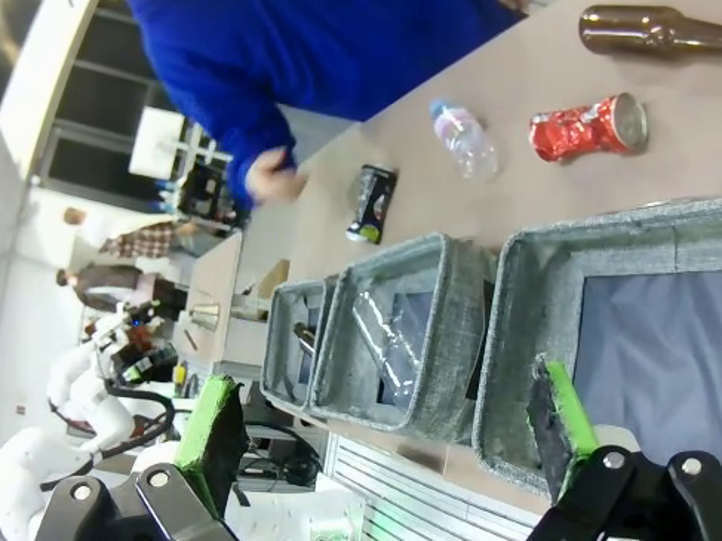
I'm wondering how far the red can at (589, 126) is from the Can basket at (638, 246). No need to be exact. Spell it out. twelve centimetres
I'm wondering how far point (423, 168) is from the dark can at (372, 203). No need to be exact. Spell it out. eleven centimetres
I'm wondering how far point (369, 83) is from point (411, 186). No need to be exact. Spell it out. twenty-five centimetres
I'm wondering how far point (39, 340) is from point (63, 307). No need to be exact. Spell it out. forty-three centimetres
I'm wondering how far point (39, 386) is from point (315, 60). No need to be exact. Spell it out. five hundred forty-two centimetres
